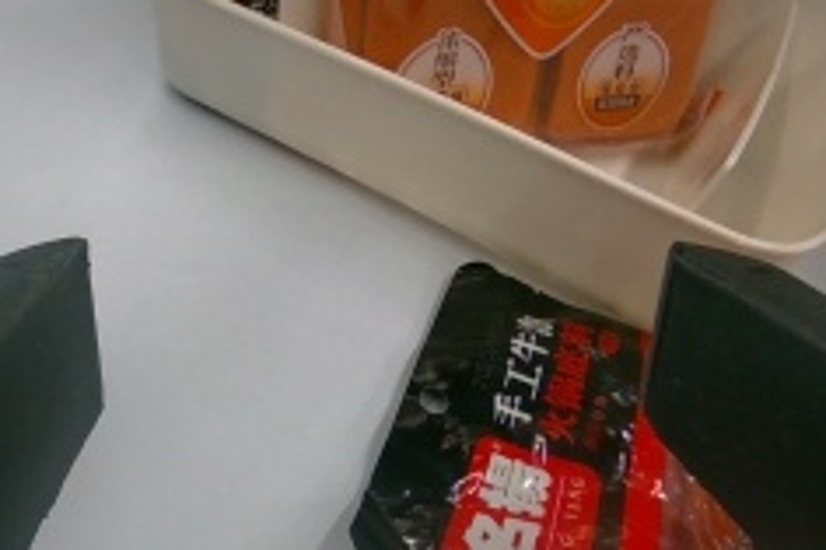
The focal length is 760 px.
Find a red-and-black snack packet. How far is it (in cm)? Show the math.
Pixel: (509, 516)
Opposite edges: (392, 422), (659, 527)
Span in the image = sqrt((659 - 392)**2 + (527 - 422)**2) = 287 px
Actual span ~ 6.9 cm
Distance = focal length * actual span / span in the image = 760 * 6.9 / 287 = 18.3 cm
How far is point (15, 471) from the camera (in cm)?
8.1
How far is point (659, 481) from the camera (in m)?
0.189
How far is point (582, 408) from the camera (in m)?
0.205
